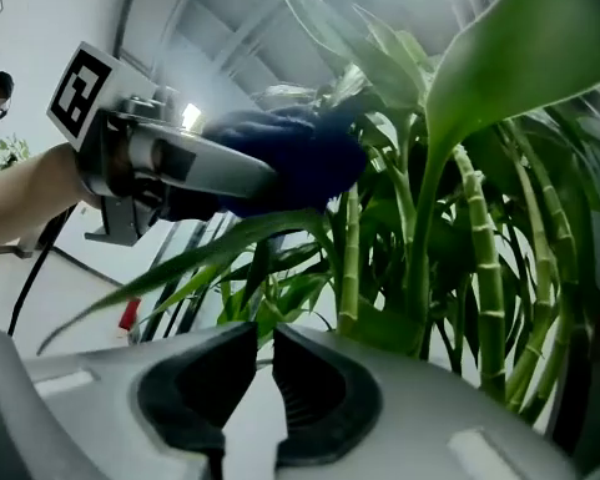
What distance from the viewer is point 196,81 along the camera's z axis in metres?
1.701

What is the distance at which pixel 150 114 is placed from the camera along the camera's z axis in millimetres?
94

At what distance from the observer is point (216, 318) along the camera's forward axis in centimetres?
116.6

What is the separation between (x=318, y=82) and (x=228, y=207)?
2.216 m

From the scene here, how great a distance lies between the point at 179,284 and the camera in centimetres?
188.2

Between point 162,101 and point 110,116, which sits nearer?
point 110,116

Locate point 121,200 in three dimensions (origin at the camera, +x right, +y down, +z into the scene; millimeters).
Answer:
(-131, -29, 100)

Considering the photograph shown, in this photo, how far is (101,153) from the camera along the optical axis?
65mm

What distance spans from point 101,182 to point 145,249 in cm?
471.7

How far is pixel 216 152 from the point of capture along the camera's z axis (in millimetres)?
94

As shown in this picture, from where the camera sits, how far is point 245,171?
10.4cm

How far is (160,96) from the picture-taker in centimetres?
10.5

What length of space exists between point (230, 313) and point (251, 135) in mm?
238

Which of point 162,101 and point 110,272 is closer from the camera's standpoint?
point 162,101

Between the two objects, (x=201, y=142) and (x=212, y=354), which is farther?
(x=201, y=142)

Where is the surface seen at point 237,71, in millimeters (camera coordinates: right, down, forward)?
(-627, -1908, 1590)

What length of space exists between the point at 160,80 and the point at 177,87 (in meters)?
0.316
